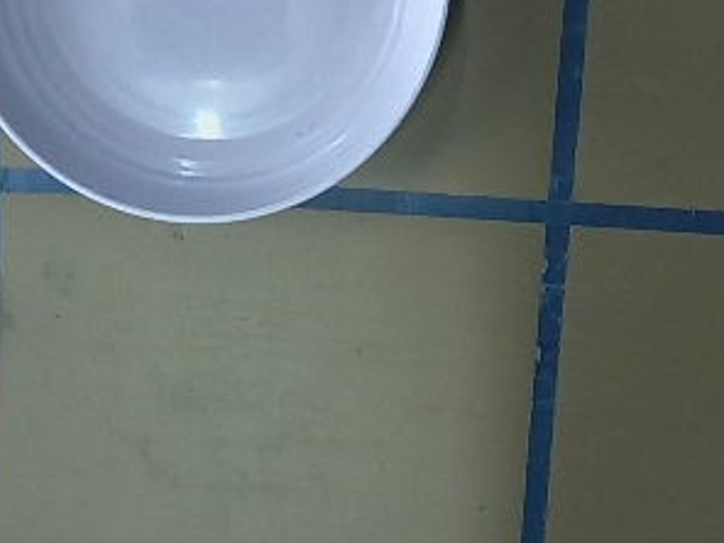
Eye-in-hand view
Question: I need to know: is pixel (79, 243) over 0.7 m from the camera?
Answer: no

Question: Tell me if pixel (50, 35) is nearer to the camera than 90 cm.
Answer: yes

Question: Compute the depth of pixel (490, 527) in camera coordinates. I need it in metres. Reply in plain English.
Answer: Seen from the camera, pixel (490, 527) lies at a depth of 0.495 m.

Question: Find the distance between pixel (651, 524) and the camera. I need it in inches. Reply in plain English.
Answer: The range from the camera to pixel (651, 524) is 19.3 in.

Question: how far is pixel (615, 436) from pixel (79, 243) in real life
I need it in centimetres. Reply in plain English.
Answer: The estimated distance from pixel (615, 436) to pixel (79, 243) is 24.0 cm.

